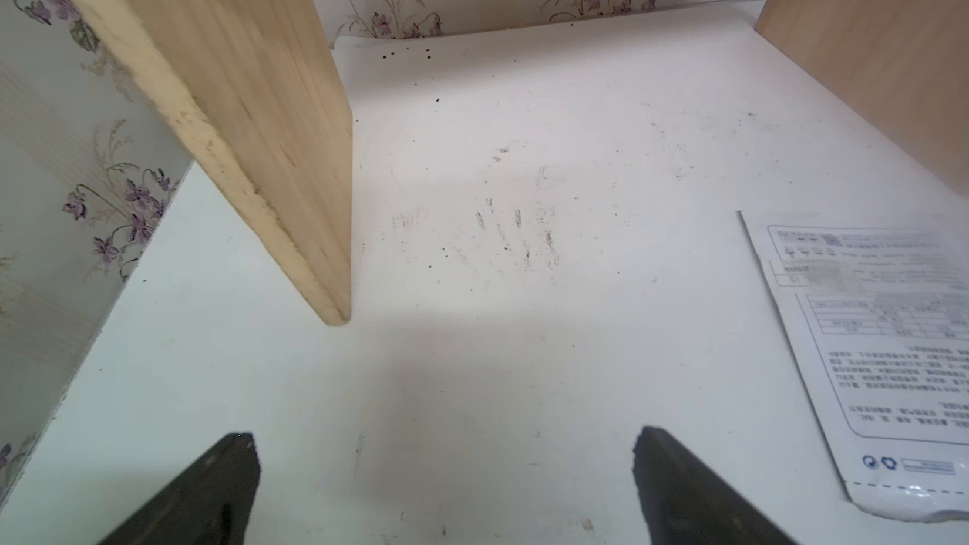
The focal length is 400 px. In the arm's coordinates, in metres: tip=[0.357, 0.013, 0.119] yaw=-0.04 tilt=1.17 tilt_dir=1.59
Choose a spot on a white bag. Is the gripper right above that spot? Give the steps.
White bag: pixel (896, 367)
Spot straight below the gripper: (477, 508)
Gap right in the image ≈ 0.199 m
Gap up in the image ≈ 0.049 m
Image right, in the arm's axes = (cos(yaw), sin(yaw)) = (cos(-0.04), sin(-0.04)) = (0.999, -0.040)
Image up, in the arm's axes = (-sin(yaw), cos(yaw)) = (0.040, 0.999)
Move = gap right × image right + gap up × image up = 0.199 × (0.999, -0.040) + 0.049 × (0.040, 0.999) = (0.201, 0.041) m
Target = tip + move = (0.357, 0.013) + (0.201, 0.041) = (0.558, 0.054) m
Distance to move = √(0.201² + 0.041²) = 0.205 m
Lined up (within 0.02 m)? 0.205 ≥ 0.02, so no
